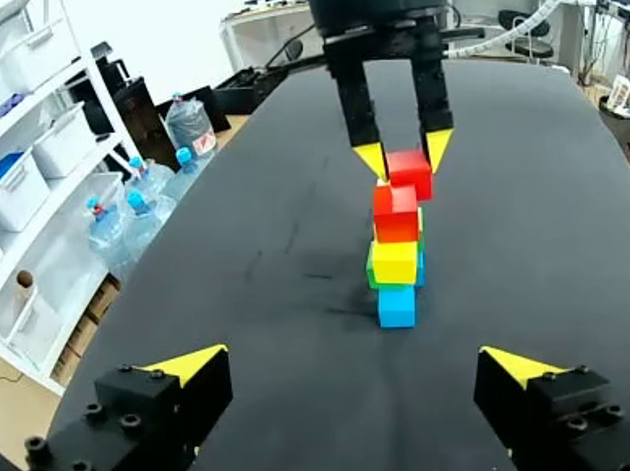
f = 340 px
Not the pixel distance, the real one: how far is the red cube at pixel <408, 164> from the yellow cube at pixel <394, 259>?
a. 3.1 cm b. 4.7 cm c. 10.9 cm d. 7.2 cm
d

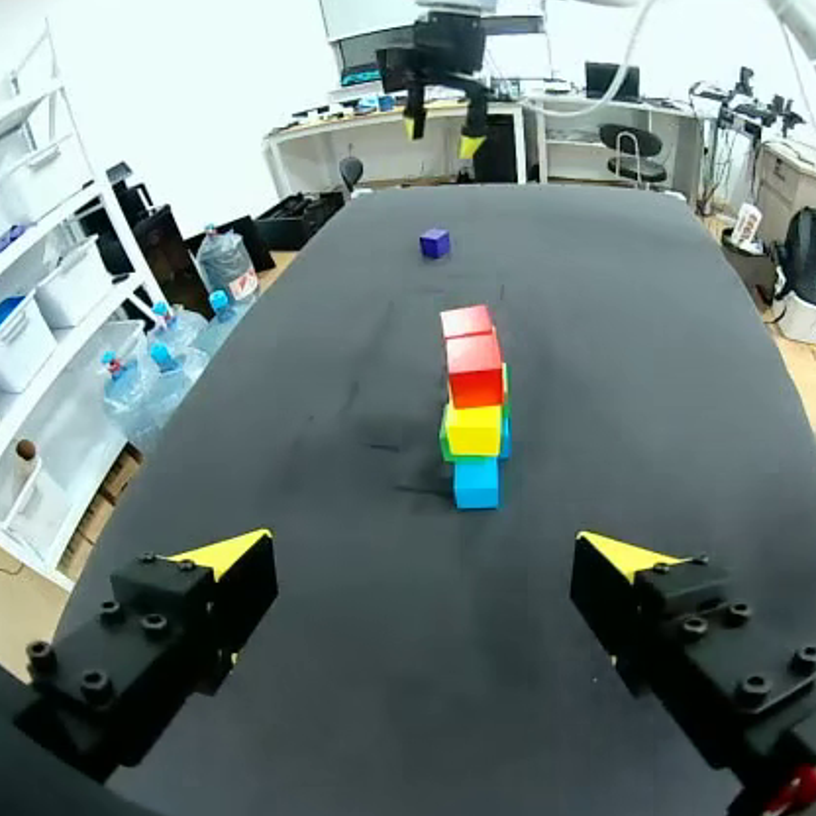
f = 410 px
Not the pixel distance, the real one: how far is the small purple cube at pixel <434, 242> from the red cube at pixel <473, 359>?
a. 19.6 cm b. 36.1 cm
b

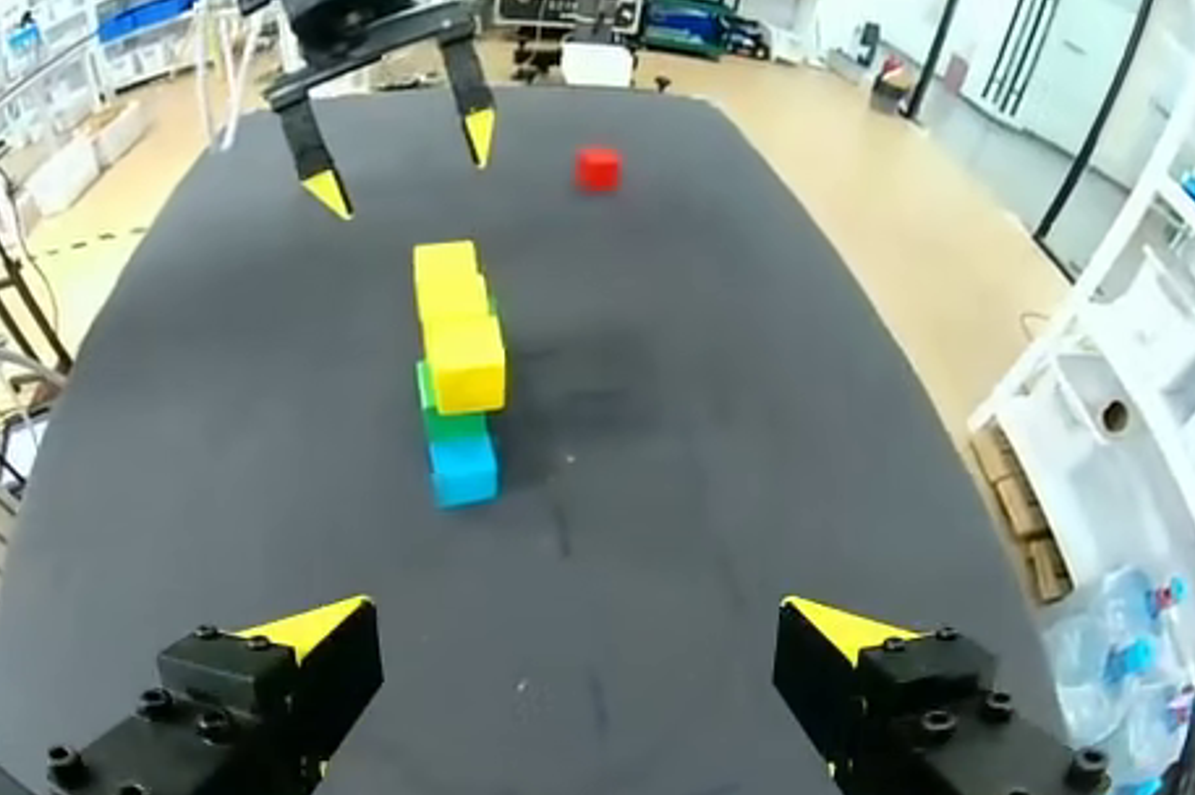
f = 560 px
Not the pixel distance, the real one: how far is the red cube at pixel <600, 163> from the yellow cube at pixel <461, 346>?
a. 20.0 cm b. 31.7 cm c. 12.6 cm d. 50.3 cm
b

